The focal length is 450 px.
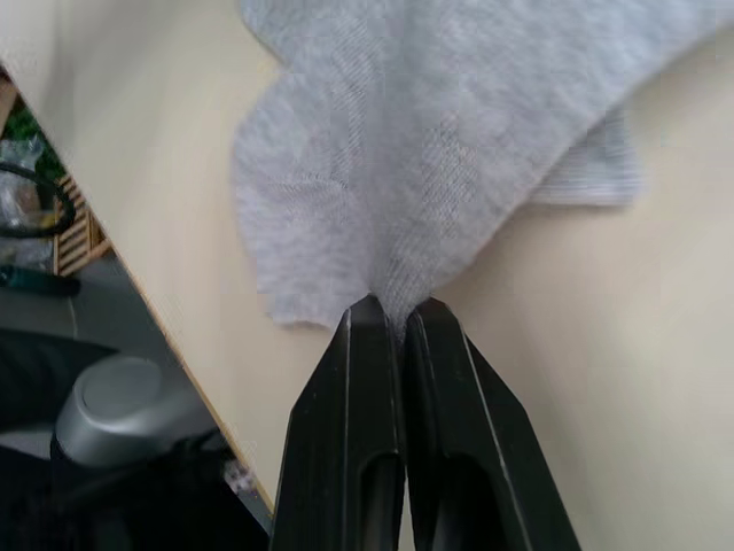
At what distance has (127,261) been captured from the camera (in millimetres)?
184

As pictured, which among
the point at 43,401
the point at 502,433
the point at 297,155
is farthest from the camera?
the point at 43,401

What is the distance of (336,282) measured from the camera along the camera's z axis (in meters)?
0.115

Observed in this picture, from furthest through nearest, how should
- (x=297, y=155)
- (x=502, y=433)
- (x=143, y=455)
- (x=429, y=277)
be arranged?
(x=143, y=455)
(x=297, y=155)
(x=429, y=277)
(x=502, y=433)

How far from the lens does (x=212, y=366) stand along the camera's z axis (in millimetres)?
147

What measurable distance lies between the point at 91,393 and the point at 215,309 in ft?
0.722

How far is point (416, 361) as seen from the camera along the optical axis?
0.071 m

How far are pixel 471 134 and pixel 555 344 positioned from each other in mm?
52

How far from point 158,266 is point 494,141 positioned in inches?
5.51

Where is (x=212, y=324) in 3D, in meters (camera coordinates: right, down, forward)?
(-0.052, 0.018, 0.151)

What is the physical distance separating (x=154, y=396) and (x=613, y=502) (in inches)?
12.44

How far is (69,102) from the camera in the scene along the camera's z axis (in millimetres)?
242

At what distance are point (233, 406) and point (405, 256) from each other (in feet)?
0.285

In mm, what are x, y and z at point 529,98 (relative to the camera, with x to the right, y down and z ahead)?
(30, -32, 82)

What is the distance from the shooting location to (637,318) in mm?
98

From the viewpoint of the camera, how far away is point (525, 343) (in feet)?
0.341

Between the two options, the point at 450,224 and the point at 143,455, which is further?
the point at 143,455

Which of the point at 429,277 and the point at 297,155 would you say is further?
the point at 297,155

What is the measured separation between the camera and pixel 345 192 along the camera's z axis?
4.58 inches

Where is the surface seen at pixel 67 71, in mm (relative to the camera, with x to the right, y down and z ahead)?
(-170, -113, 250)

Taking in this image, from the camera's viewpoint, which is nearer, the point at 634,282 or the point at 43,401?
the point at 634,282

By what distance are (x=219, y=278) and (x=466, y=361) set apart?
0.107 metres

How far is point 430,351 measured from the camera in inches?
2.78
